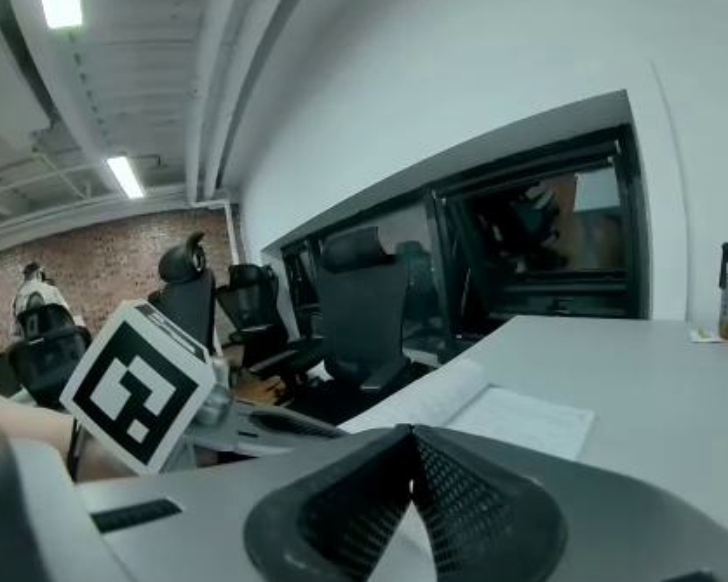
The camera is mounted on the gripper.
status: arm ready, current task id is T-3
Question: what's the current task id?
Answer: the current task id is T-3.

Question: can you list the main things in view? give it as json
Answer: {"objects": ["office chairs", "open book", "table", "cube with black and white marker", "window", "brick wall", "ceiling lights", "gripper fingers"]}

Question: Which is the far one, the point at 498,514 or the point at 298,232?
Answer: The point at 298,232.

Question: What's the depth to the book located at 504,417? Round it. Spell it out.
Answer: Thirty centimetres.

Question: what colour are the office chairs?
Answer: the office chairs are black.

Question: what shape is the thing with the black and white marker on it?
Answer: a cube

